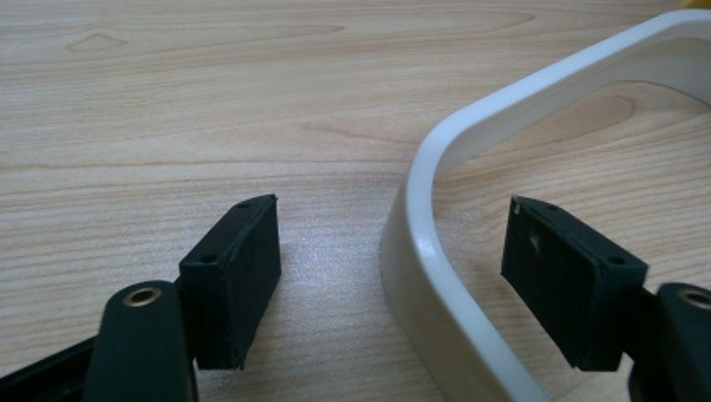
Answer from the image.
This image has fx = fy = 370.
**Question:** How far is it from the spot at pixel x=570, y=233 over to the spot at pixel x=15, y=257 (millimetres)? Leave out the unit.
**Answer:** 140

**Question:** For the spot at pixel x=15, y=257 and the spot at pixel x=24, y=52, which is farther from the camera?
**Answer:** spot at pixel x=24, y=52

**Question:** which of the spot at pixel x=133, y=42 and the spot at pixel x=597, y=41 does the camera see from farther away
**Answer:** spot at pixel x=597, y=41

